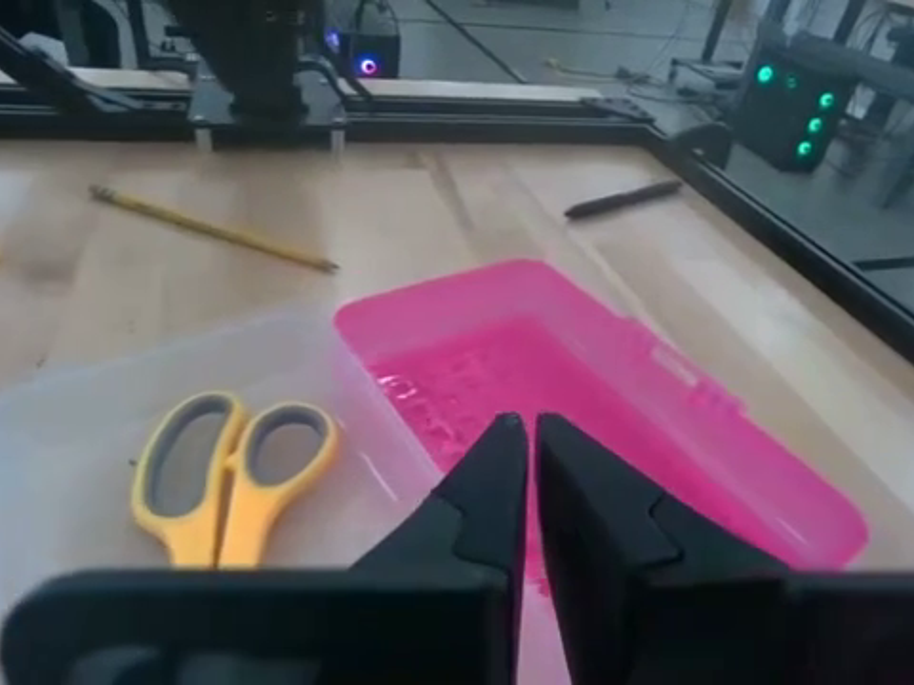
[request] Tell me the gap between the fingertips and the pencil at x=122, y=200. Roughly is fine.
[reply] 41 centimeters
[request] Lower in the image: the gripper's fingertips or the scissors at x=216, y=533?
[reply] the scissors at x=216, y=533
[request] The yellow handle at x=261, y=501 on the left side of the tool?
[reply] yes
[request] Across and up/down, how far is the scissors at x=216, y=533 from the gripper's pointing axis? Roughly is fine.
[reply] 10 centimeters left, 8 centimeters down
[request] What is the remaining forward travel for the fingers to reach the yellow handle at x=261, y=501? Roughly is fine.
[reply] 10 centimeters
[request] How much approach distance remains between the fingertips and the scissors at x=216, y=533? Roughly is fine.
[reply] 8 centimeters
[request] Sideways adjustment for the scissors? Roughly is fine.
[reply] 10 centimeters left
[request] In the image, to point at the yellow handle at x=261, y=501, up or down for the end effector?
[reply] down
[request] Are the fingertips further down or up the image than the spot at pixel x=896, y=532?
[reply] up
